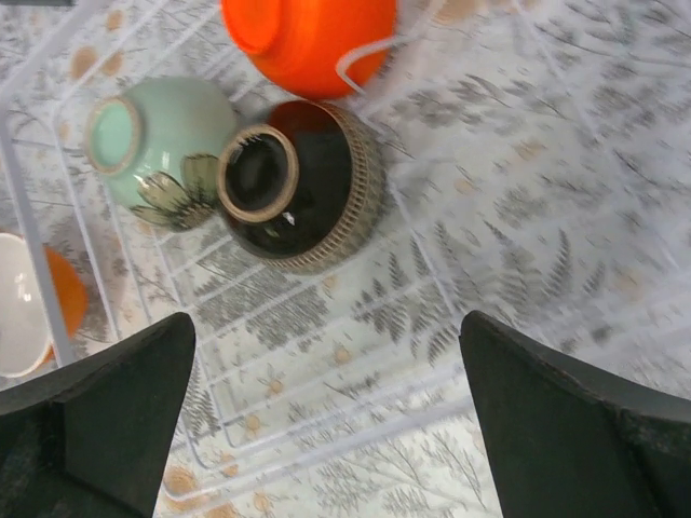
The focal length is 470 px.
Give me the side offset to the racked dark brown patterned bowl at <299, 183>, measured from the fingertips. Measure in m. Left: 0.016 m
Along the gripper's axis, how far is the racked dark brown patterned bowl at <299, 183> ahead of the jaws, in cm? 11.4 cm
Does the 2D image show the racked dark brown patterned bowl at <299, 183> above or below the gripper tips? Above
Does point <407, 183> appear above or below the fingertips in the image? Above
